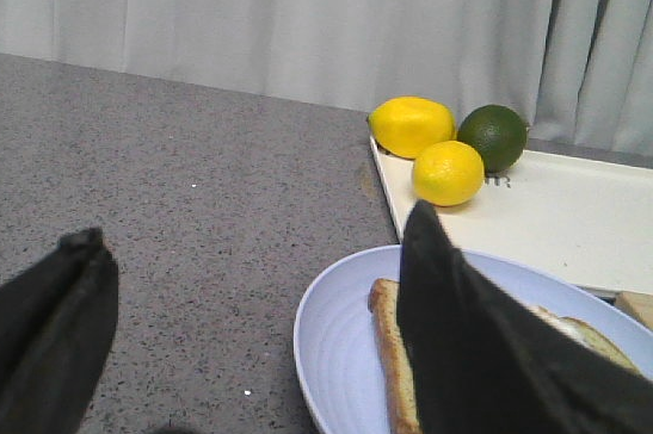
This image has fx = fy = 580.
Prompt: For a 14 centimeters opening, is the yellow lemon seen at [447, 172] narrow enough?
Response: yes

